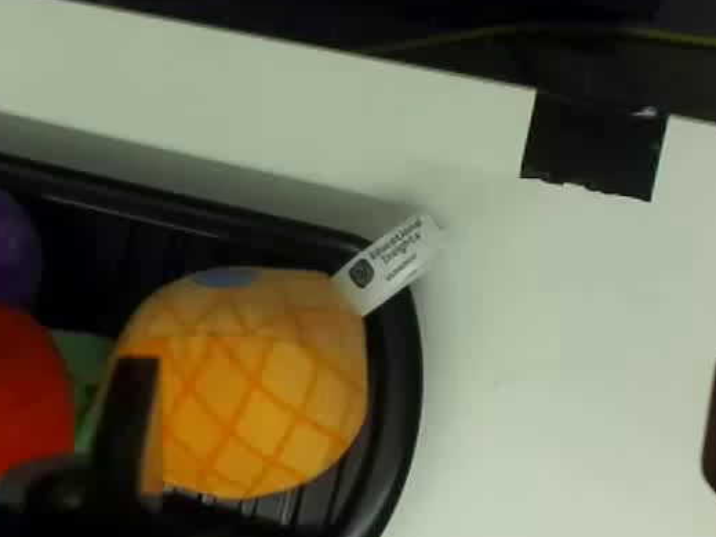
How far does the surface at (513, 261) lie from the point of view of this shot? about 413 millimeters
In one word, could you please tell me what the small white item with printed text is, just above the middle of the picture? Tag
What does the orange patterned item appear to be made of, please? Soft plush fabric
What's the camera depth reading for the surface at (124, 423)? about 130 millimeters
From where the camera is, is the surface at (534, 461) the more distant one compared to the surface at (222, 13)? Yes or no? no
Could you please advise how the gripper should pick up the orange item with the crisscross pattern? Grasp it gently around its rounded body, avoiding the tag and the rim beside it.
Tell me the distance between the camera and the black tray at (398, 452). about 393 millimeters
